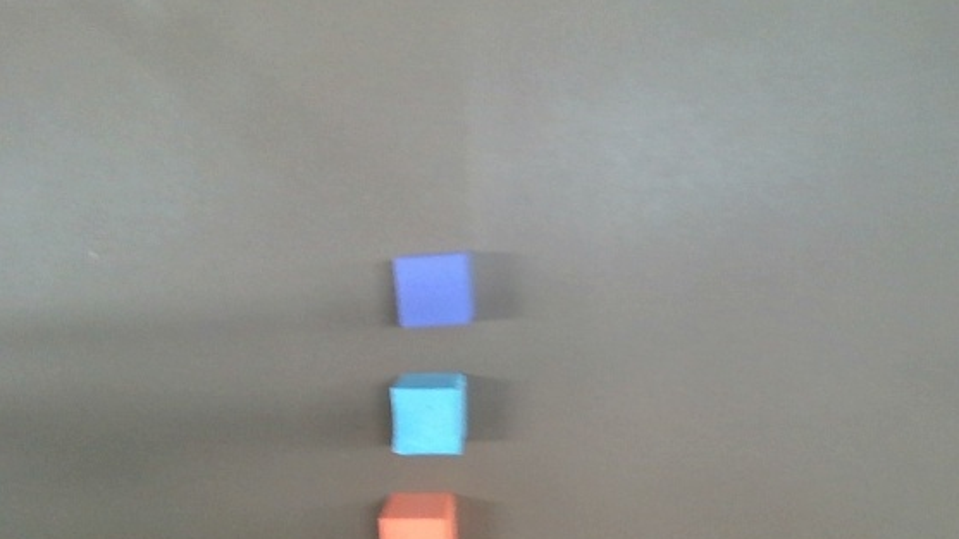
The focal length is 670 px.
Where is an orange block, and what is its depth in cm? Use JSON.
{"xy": [415, 520], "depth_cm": 61.8}
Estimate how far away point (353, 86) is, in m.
0.597
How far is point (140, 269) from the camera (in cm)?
64.2
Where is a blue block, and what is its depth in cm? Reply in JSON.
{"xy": [427, 400], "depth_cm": 59.1}
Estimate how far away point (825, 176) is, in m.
0.590
